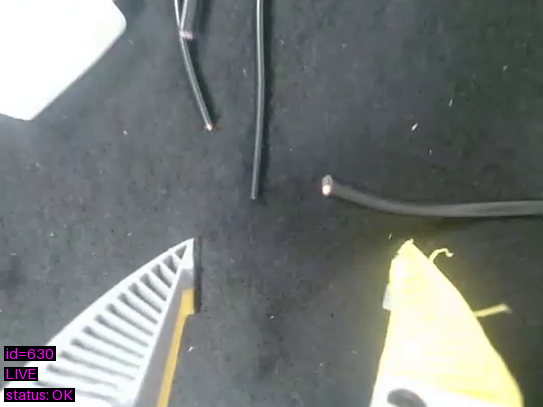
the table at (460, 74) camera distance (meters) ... 0.151
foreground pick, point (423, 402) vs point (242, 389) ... point (423, 402)
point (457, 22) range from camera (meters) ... 0.150
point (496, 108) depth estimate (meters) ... 0.150
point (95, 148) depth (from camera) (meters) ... 0.157
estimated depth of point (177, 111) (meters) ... 0.155
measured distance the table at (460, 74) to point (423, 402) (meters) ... 0.111
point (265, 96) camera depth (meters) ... 0.154
